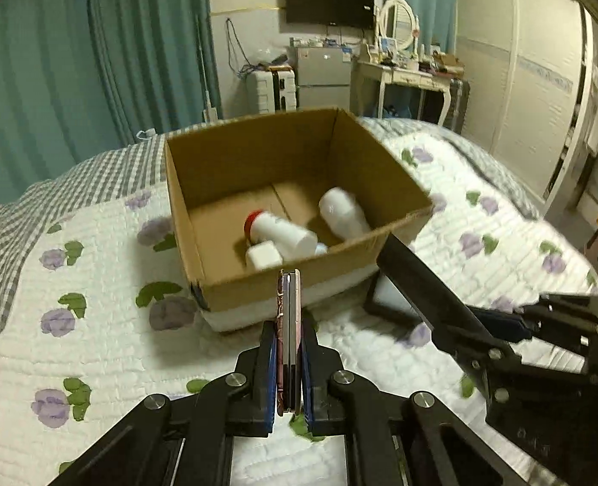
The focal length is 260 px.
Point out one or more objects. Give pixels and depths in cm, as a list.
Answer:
- cardboard box (296, 208): 32.9 cm
- quilt (95, 336): 18.9 cm
- small white block (264, 254): 22.9 cm
- red-capped bottle (279, 232): 24.7 cm
- pink rose-patterned case (289, 332): 9.5 cm

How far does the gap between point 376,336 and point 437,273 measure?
11.5 centimetres

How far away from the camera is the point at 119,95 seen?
1.468 metres

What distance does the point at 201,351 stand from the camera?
0.208 meters

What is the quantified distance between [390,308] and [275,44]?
209.3 centimetres

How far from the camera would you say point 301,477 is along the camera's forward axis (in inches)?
5.09

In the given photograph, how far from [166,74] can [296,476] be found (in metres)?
2.266

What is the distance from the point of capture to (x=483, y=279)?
0.267 metres

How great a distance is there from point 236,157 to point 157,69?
1.993 meters

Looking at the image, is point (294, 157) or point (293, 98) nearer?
point (294, 157)

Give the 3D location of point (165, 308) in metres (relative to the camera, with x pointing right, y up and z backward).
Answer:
(-0.132, -0.064, -0.230)

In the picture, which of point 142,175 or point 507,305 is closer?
point 507,305

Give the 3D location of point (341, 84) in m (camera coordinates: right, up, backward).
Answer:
(0.314, 1.139, -1.625)

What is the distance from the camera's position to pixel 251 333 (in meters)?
0.233

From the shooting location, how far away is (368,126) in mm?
517

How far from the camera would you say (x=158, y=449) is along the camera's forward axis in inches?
1.68

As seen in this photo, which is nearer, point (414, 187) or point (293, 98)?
point (414, 187)

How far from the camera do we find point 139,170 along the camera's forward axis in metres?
0.377
